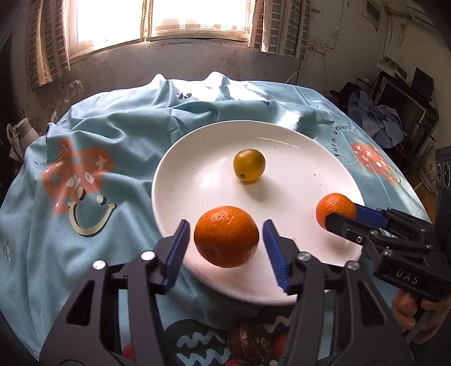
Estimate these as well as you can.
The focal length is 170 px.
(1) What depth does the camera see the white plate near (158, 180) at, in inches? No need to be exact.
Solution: 7 in, roughly.
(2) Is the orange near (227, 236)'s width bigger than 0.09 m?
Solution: nope
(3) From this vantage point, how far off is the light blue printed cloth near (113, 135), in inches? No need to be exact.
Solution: Somewhere near 8 in.
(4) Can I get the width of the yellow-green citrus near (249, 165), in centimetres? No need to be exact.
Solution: 4 cm or so.
